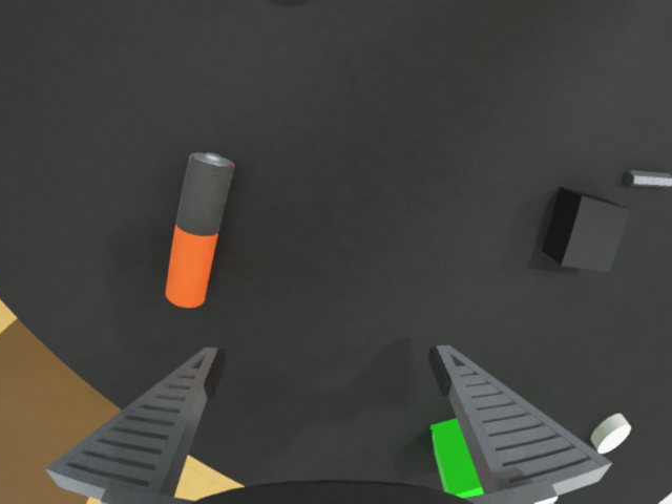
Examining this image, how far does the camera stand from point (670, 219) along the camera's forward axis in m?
0.119

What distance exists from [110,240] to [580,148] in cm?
17.9

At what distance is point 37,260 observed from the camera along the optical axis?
0.395 ft

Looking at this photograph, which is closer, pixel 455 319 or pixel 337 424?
pixel 455 319

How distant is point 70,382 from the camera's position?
2.723 ft

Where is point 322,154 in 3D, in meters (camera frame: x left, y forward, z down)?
(0.004, 0.109, -0.030)

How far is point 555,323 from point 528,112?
91mm

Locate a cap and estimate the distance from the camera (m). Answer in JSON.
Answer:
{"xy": [610, 433], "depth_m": 0.161}

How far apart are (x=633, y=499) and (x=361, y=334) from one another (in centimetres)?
45.3

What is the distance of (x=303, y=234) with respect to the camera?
0.119 meters

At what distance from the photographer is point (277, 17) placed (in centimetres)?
9.2

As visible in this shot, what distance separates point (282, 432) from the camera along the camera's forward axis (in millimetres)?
157

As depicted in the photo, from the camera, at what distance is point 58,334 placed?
13.5 centimetres

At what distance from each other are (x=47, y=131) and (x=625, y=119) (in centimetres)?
22.4

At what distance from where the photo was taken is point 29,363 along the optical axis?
744 mm

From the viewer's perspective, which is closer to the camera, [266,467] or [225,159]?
[225,159]

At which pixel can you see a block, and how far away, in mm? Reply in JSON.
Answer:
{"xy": [584, 230], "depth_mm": 105}

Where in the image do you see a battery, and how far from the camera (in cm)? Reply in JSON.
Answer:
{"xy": [197, 227], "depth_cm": 10.2}

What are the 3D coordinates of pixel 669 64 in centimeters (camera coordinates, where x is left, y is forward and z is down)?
(-14.4, 9.2, -8.0)
